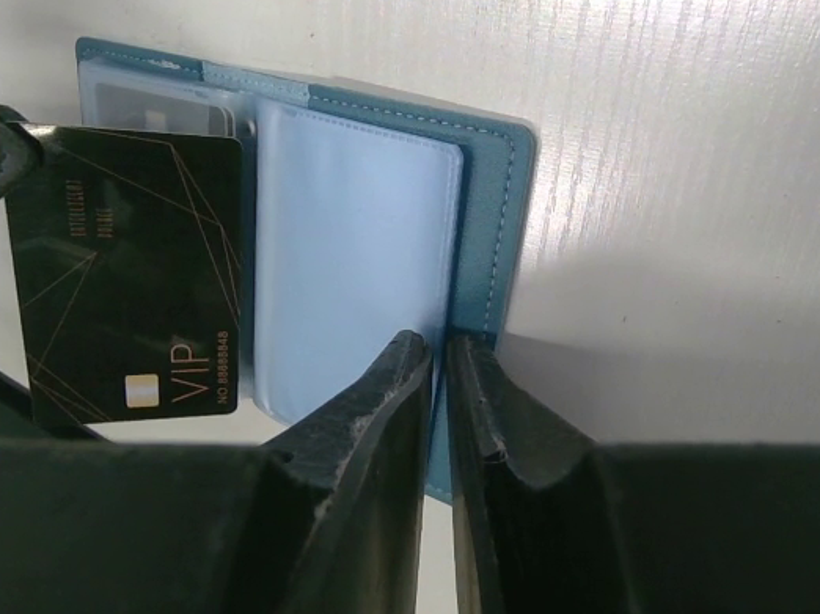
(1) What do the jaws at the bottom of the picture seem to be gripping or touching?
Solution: The edge of the clear plastic sleeve
(2) Forward distance along the gripper's axis, fingertips to the card holder at x=363, y=267? Answer in centimetres.
Solution: 2.2 cm
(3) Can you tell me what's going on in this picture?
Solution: Dark gripper jaws reach over an open blue holder with clear plastic sleeves on a pale surface, while a black card is held up at the left.
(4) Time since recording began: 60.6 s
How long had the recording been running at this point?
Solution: It had been running for 60.6 seconds.
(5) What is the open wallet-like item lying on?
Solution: A pale, shiny surface
(6) Left or right: which way must the jaws travel to line up with the card holder at x=363, y=267?
Solution: left
